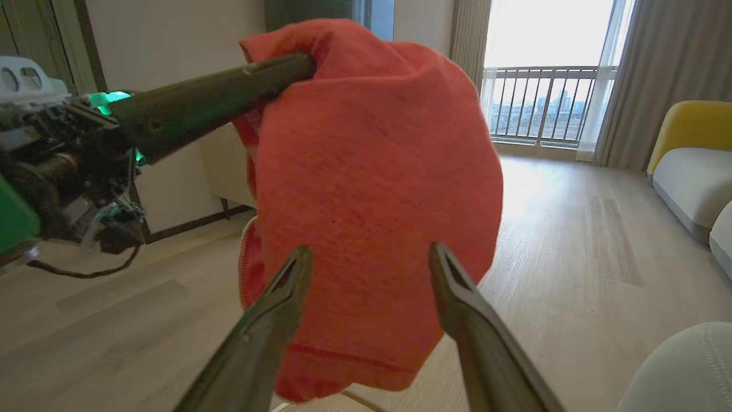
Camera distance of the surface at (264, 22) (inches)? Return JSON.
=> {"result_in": 60.7}
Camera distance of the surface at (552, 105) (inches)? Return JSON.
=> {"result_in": 122.9}
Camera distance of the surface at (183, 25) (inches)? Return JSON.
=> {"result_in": 49.4}
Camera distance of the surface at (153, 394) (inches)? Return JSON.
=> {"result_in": 24.7}
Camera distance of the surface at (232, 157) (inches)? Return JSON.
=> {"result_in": 50.2}
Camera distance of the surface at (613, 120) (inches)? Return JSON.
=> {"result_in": 108.1}
